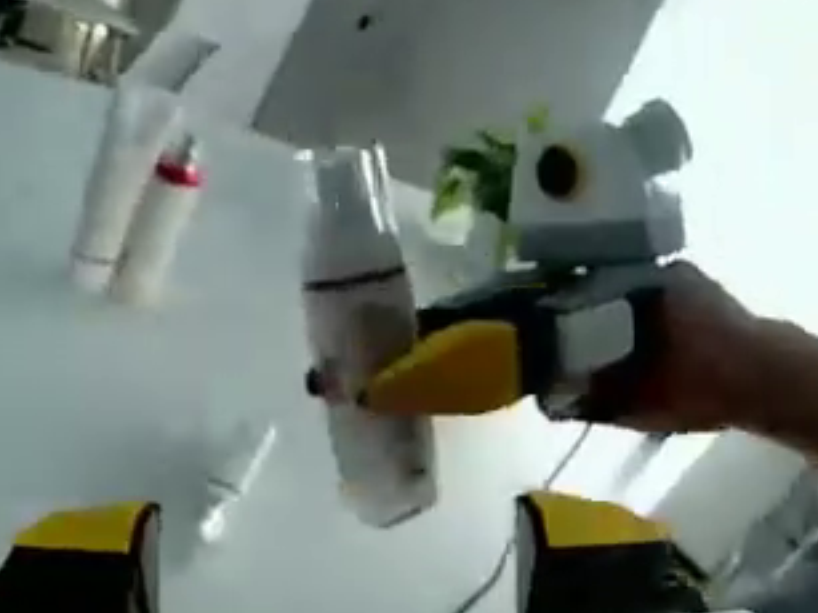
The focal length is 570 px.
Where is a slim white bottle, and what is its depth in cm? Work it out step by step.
Pixel: (363, 313)
Edges: (312, 343), (415, 329)
Apparent size = √((415 − 312)² + (343 − 329)²) = 104 px
Actual size ≈ 3.1 cm
Depth = focal length × actual size ÷ apparent size = 570 × 3.1 ÷ 104 = 17.0 cm
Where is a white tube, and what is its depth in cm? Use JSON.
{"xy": [142, 113], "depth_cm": 40.3}
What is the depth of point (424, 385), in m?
0.157
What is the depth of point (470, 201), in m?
1.155
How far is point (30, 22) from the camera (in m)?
3.574
